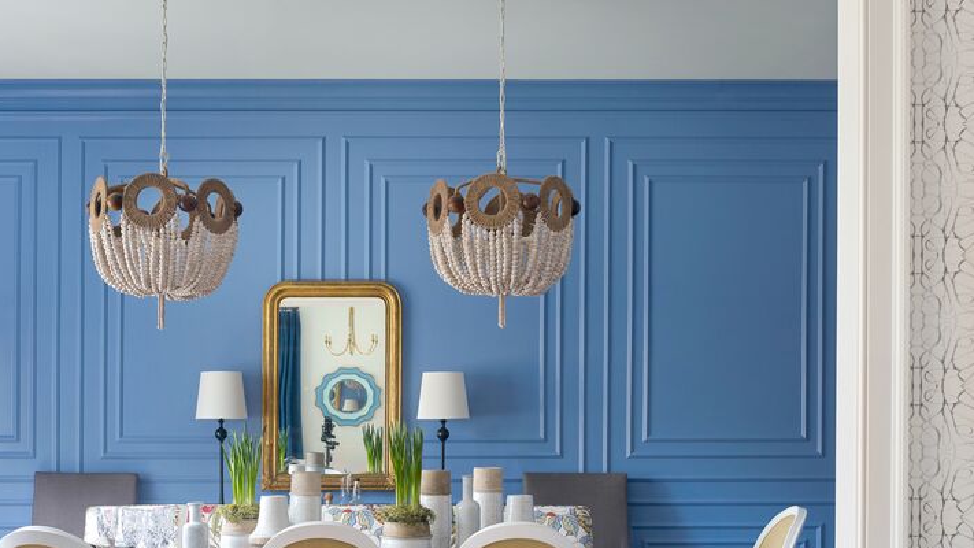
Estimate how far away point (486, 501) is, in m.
4.727
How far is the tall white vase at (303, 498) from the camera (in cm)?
468.4
